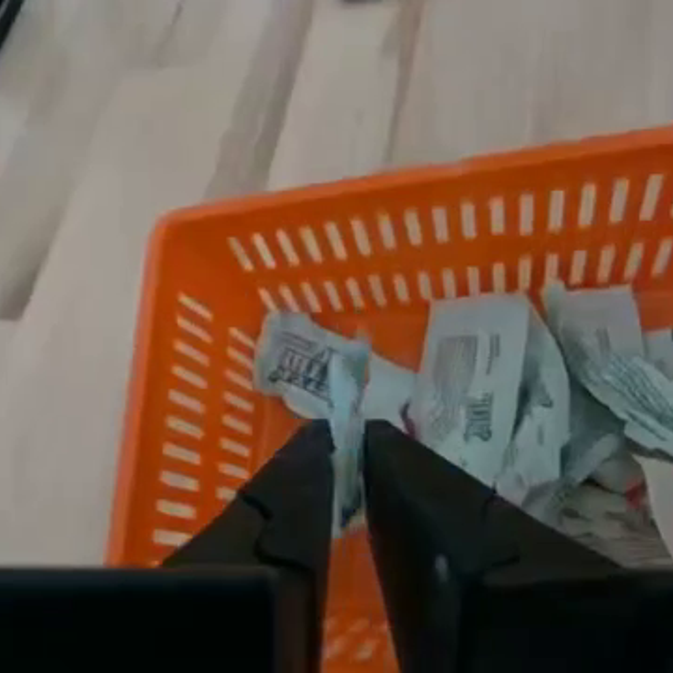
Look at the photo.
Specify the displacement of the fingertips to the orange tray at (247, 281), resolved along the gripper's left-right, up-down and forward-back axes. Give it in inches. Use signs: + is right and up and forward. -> -0.9, +0.3, +3.2
